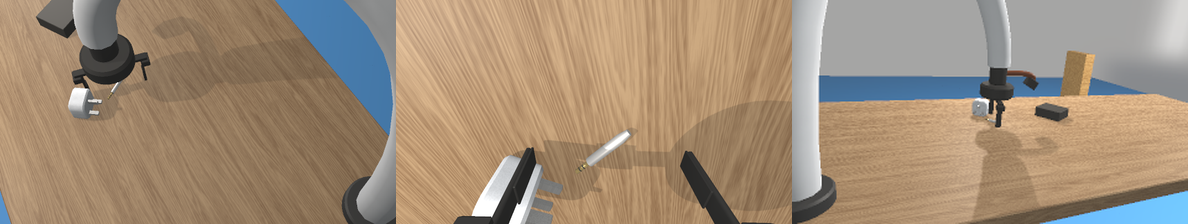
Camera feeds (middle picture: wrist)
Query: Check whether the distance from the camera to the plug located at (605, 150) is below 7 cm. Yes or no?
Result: no
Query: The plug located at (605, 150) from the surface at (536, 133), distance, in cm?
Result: Roughly 4.6 cm in a straight line.
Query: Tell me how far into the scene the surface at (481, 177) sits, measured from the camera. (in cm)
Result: 14.1 cm.
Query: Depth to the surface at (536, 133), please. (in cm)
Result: It's 11.9 cm away.
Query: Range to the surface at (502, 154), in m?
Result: 0.128 m or so.
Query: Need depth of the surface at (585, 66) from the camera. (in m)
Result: Somewhere near 0.096 m.
